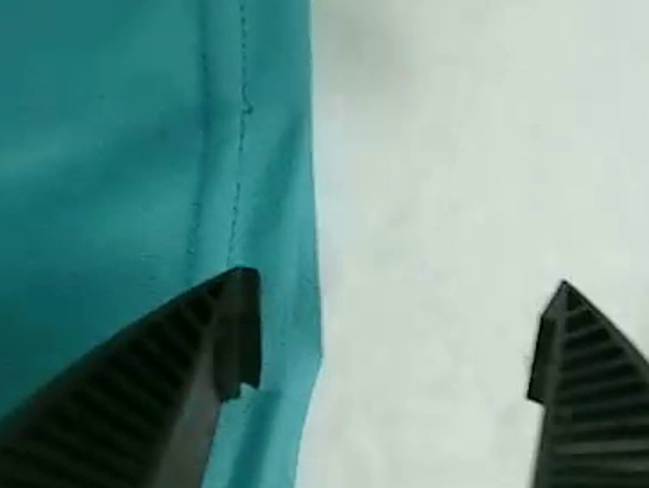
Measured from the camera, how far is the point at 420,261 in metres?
0.171

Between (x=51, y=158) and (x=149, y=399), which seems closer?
(x=149, y=399)

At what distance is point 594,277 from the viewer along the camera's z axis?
17.1 cm

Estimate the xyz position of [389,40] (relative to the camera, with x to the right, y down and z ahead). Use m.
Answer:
(0.013, -0.041, 0.159)

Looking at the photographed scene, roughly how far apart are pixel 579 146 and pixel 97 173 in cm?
9.7

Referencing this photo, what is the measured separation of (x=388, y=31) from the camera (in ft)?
0.519

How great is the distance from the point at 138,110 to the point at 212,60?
1.8 cm

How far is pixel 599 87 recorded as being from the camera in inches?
6.33

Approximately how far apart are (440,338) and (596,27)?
71 mm

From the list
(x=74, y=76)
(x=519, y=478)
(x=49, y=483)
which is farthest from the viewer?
(x=519, y=478)

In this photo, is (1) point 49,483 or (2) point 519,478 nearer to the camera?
(1) point 49,483

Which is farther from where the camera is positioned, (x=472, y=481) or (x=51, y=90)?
(x=472, y=481)

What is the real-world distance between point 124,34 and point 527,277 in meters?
0.096

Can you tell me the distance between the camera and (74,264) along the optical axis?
165 millimetres

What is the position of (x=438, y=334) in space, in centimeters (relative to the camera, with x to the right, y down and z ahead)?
(2.4, 1.9, 17.5)

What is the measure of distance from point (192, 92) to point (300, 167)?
2.6cm

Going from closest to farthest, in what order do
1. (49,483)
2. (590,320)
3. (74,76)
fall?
(49,483), (590,320), (74,76)

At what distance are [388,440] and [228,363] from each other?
73mm

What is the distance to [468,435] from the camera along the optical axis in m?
0.182

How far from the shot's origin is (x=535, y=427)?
181 mm

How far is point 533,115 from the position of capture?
6.39 inches

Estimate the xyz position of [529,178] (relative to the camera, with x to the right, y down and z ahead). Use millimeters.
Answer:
(42, -13, 166)

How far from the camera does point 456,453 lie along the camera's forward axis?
183 mm
